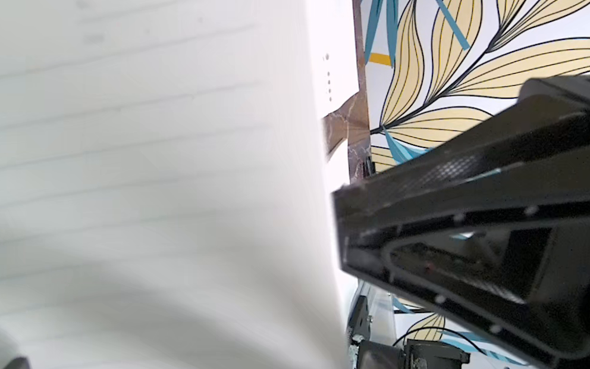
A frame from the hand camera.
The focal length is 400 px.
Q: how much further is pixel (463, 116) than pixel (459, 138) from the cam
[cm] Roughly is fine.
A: 58 centimeters
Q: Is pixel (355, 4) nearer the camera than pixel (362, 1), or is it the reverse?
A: Pixel (355, 4)
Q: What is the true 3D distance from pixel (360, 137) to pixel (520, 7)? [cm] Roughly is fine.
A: 28 centimeters
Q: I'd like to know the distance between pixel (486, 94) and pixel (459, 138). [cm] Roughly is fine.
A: 61 centimeters
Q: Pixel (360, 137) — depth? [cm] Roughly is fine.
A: 67 centimeters
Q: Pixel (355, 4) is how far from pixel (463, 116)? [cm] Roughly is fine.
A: 26 centimeters
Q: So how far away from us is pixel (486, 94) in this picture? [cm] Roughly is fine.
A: 71 centimeters
